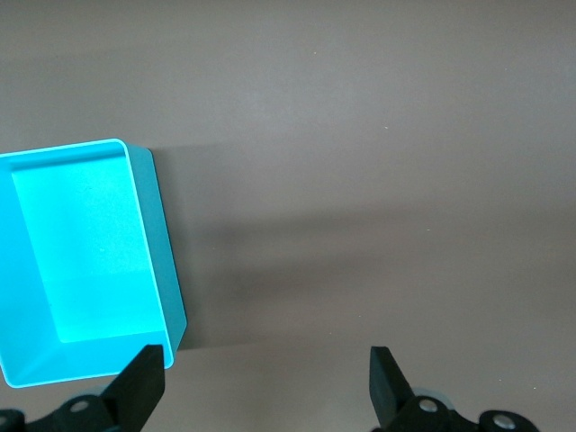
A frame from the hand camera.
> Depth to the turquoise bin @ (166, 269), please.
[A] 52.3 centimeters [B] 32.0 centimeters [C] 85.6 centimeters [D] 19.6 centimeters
A
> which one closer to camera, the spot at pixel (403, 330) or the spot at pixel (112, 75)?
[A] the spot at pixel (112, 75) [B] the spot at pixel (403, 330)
A
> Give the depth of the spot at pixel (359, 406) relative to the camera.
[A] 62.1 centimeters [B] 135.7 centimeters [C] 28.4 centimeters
A
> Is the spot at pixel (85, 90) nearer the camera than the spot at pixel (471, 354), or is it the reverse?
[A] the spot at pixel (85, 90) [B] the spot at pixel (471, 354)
A
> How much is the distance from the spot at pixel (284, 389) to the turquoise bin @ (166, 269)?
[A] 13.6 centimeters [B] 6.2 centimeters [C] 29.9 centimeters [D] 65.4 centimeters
C
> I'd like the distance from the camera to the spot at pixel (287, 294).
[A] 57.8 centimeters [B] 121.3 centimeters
A
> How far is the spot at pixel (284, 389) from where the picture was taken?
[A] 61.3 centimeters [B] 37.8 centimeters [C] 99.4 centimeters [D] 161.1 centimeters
A
